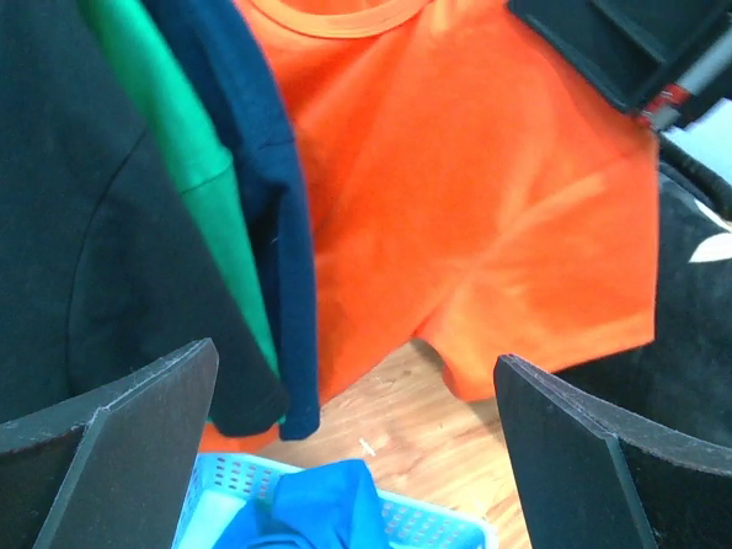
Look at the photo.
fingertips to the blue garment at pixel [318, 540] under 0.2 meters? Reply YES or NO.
NO
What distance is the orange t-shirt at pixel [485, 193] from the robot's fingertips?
About 17.0 centimeters
